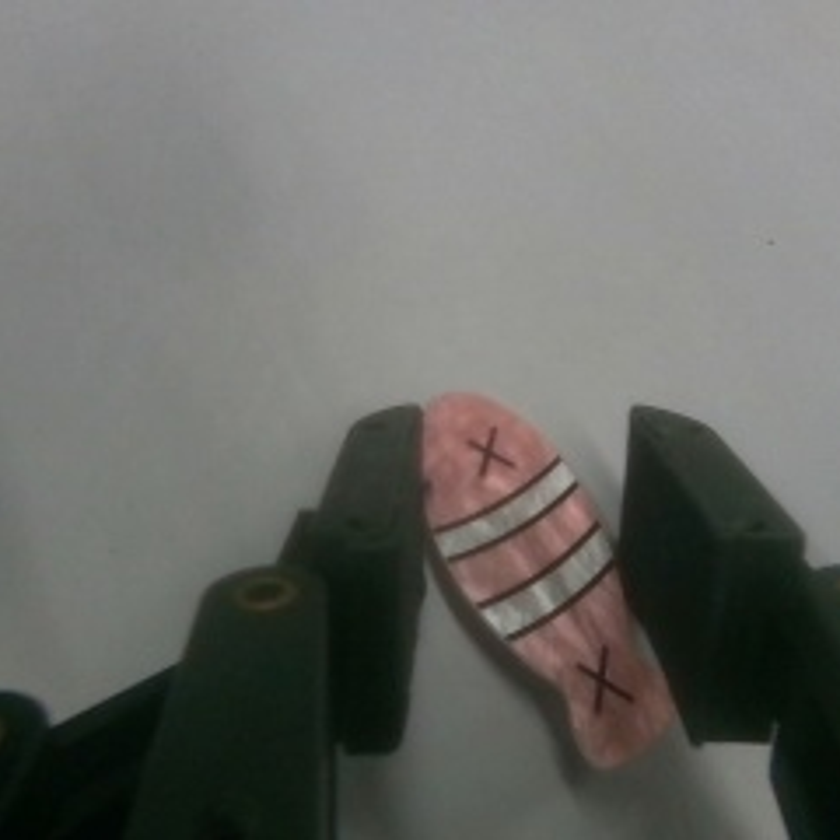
(1) Camera-to-pink fish range in inches? Round it.
Solution: 4 in
(2) Determine the length of the pink fish. Use inches. Round it.
Solution: 2 in
